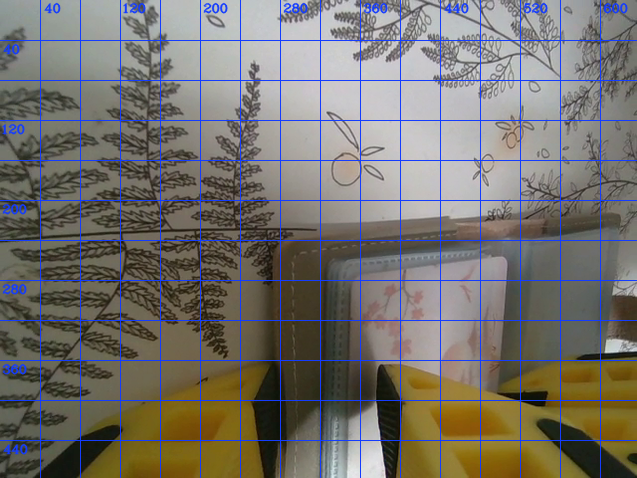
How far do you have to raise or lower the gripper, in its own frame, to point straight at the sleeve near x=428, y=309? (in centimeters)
up 1.1 cm
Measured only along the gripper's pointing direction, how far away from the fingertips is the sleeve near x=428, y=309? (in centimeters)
1.5 cm
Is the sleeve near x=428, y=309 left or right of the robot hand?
right
